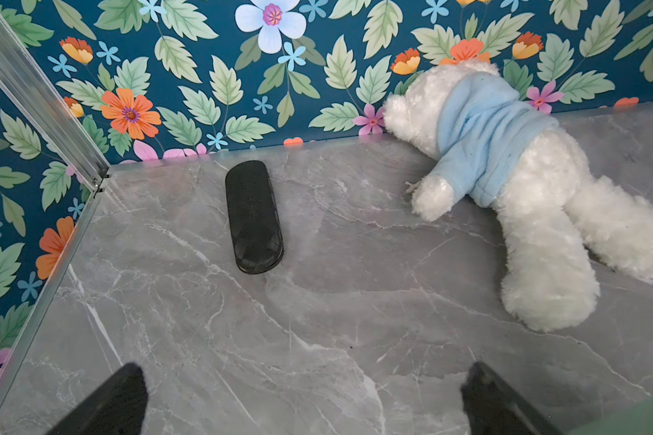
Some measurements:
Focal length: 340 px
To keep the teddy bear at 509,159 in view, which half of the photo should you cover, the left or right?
left

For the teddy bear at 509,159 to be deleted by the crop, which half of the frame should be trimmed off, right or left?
right

